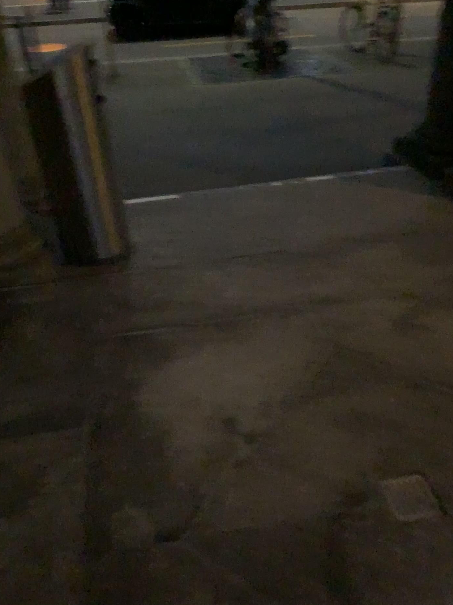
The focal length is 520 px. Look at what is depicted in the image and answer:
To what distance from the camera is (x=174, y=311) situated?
2.38 metres

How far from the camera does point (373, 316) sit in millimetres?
2268

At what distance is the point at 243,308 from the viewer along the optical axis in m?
2.37

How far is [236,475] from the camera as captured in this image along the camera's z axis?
165 centimetres

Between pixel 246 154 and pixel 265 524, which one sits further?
pixel 246 154

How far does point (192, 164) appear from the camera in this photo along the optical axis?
4337 millimetres

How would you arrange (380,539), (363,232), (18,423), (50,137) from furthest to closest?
(363,232)
(50,137)
(18,423)
(380,539)

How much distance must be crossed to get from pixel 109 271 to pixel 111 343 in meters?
0.58

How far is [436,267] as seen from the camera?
101 inches

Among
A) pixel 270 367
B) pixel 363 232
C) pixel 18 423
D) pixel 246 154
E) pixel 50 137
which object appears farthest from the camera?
pixel 246 154

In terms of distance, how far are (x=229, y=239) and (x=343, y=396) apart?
4.24 ft

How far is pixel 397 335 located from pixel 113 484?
1262 millimetres

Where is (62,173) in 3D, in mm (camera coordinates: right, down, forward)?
(-777, -608, 2444)

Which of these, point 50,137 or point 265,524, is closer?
point 265,524

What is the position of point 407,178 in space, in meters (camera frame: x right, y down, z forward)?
(1.21, -0.83, 3.46)

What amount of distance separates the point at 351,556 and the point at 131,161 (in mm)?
3832

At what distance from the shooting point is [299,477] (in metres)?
1.63

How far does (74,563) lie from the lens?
144 cm

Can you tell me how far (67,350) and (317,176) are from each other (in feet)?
7.55

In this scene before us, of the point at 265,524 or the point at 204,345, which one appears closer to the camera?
the point at 265,524

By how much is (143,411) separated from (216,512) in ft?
1.61

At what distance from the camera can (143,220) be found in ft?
10.4

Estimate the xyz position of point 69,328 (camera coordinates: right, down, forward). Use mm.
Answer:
(-698, 115, 2310)
